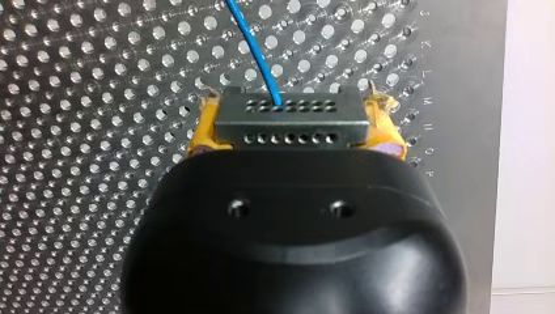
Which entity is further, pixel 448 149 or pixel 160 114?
pixel 160 114

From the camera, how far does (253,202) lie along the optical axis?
0.271ft

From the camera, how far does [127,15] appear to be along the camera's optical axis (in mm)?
285

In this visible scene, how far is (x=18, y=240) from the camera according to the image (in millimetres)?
412

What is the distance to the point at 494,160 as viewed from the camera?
29.7 centimetres

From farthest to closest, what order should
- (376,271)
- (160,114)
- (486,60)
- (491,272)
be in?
(491,272) → (160,114) → (486,60) → (376,271)

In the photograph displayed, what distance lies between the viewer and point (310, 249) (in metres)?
0.072

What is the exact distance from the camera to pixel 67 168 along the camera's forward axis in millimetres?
359

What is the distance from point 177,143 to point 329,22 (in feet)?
0.511

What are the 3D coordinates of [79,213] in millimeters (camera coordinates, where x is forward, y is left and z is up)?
(383, 192, -51)

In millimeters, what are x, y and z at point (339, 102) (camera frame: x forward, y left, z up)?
(127, -20, 19)

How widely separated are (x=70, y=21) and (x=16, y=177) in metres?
0.169

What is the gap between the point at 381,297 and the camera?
0.072 m

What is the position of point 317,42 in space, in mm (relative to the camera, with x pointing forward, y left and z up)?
(275, -29, 83)

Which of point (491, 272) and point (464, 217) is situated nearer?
point (464, 217)

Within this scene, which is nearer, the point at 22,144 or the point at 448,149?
the point at 448,149

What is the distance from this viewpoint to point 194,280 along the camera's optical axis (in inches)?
2.93

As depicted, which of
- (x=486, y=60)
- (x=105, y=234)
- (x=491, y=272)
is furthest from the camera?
(x=105, y=234)

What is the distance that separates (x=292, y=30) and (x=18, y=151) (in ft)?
0.890

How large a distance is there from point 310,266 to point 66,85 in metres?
0.315

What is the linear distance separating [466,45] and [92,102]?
0.286 m

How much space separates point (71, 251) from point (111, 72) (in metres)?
0.210

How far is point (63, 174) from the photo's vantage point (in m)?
0.363
